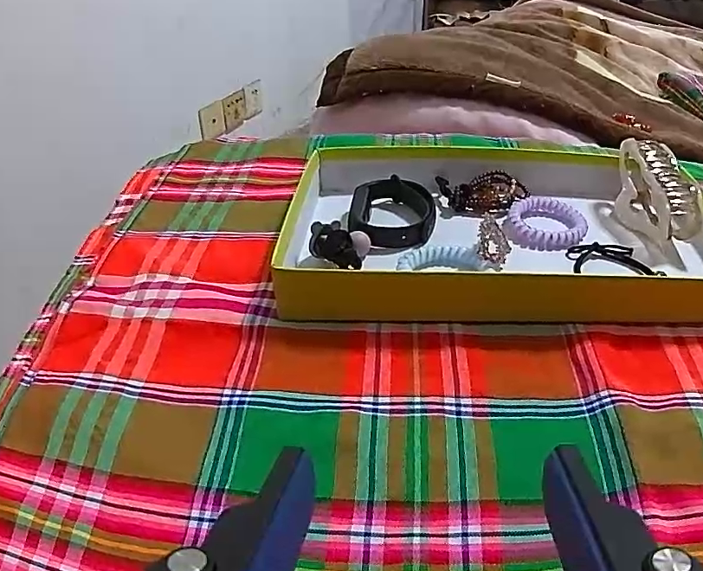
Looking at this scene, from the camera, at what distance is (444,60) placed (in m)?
0.593

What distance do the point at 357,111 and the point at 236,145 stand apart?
189mm

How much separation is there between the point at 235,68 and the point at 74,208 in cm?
57.6

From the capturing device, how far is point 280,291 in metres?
0.266

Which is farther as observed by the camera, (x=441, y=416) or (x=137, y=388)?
(x=137, y=388)

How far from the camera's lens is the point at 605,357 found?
9.45 inches

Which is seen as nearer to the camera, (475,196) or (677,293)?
(677,293)

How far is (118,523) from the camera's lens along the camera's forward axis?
0.187m

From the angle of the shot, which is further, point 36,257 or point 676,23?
point 676,23

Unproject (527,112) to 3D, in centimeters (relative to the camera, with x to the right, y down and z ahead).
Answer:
(19.0, -19.6, 54.7)

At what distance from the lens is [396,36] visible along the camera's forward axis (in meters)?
0.654

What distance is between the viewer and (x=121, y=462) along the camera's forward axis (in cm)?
21.1

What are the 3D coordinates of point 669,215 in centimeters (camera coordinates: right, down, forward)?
(19.3, -4.6, 28.3)

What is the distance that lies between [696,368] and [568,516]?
7.59 inches

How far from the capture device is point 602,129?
0.532 m

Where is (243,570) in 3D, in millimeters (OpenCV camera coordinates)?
(-19, 45, 76)

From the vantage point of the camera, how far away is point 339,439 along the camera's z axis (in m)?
0.217

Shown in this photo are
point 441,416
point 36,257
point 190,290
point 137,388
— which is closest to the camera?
point 441,416

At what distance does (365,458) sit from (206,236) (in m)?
0.202

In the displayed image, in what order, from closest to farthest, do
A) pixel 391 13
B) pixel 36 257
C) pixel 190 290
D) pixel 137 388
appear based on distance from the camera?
pixel 137 388
pixel 190 290
pixel 36 257
pixel 391 13

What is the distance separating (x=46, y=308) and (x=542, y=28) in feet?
2.802

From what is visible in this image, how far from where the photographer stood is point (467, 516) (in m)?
0.184
